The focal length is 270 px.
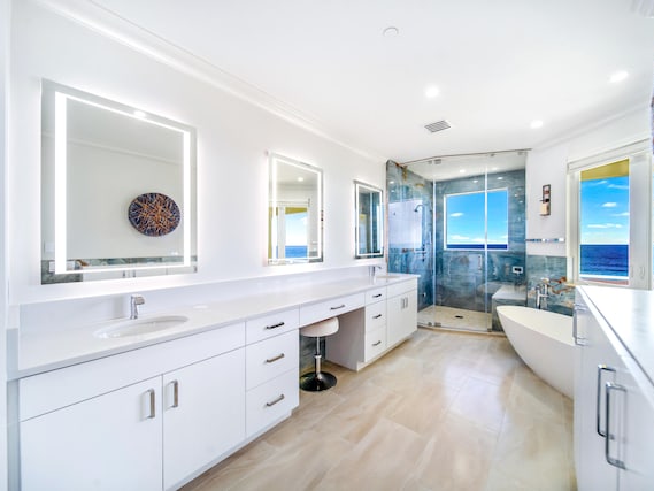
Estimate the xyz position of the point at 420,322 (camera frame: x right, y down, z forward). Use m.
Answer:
(1.50, 1.22, 4.15)

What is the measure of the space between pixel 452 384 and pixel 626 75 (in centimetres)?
279

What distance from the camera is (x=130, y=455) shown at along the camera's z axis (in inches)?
47.4

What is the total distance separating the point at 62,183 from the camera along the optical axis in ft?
4.63

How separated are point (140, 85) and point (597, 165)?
4.14 metres

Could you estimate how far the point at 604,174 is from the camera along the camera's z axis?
2720mm

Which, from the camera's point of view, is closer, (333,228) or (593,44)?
(593,44)

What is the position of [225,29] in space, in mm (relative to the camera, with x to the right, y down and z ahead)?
(-577, -1251, 1571)

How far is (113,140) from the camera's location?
158 centimetres

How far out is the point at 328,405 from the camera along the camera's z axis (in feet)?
6.99

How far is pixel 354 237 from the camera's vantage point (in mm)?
3366

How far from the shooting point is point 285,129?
252 centimetres

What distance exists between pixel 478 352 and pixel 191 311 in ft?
10.2

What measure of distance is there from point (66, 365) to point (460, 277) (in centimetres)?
507

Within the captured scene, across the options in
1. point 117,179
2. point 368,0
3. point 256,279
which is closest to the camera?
point 368,0

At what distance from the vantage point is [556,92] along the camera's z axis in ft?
6.81

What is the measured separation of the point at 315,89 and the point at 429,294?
3864 mm

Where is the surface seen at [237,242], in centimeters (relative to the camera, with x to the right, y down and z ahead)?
(-70, -3, 214)

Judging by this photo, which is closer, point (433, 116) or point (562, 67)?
point (562, 67)

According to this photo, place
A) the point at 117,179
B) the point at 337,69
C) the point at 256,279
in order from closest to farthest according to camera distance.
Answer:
the point at 117,179, the point at 337,69, the point at 256,279

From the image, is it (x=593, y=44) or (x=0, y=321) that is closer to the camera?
(x=0, y=321)

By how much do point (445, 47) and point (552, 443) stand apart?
2616 mm

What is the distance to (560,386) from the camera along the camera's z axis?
7.00 ft
